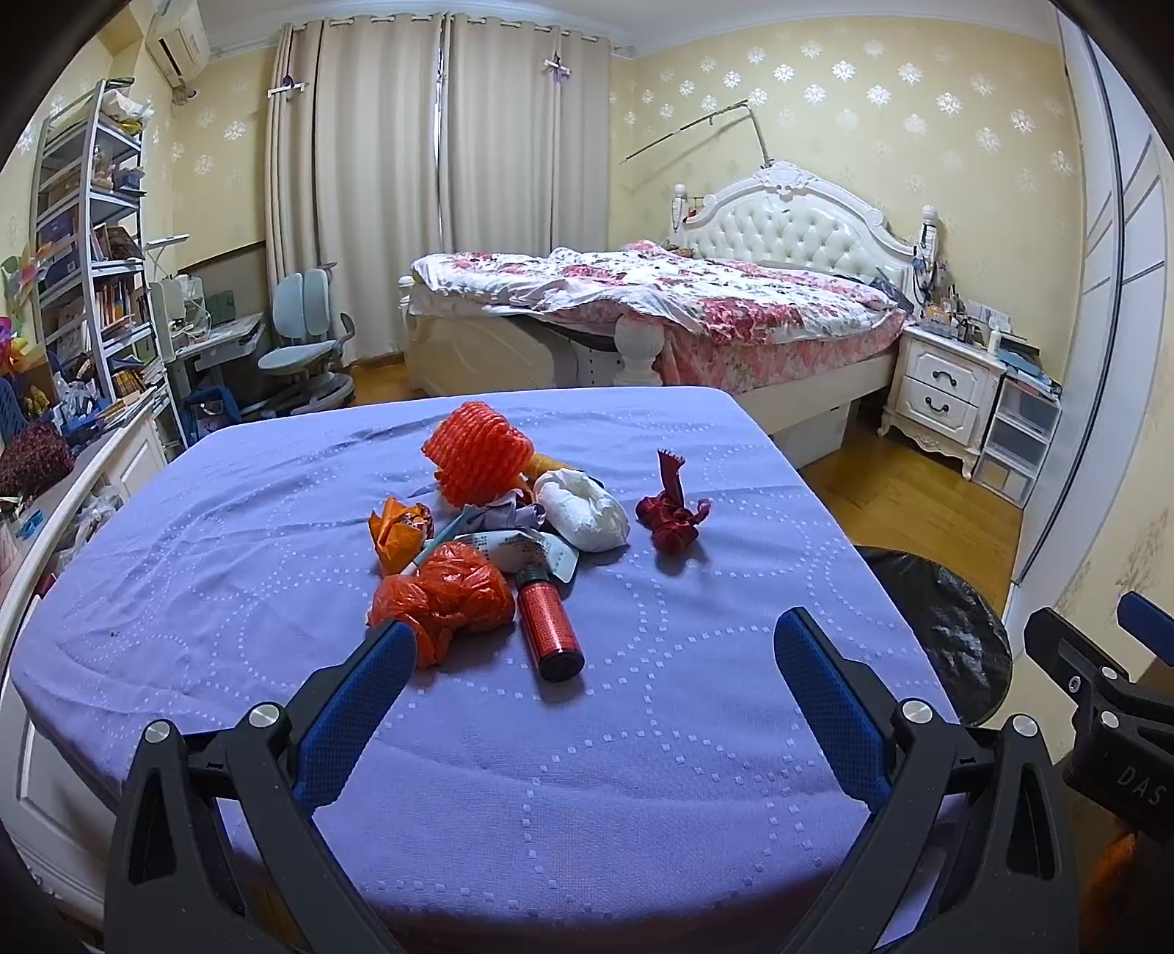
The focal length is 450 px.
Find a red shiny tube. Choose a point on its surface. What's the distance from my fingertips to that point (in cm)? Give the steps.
Where the fingertips would meet: pixel (589, 611), depth ≈ 13.1 cm
Red shiny tube: pixel (547, 624), depth ≈ 21.7 cm
Ahead = object depth - fingertip depth = 21.7 - 13.1 = 8.6 cm
Right of the fingertips ≈ -2.1 cm
Down from the fingertips ≈ 3.0 cm
Total distance = √(ahead² + right² + down²) = √(8.6² + (-2.1)² + 3.0²) = 9.3 cm
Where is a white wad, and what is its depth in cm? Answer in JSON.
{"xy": [583, 508], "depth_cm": 28.9}
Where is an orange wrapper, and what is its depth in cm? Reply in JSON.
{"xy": [400, 529], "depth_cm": 25.9}
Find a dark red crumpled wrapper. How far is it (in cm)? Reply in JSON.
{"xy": [671, 506], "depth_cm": 30.4}
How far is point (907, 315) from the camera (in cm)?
161.9
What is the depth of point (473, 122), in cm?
215.3
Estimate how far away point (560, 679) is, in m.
0.207
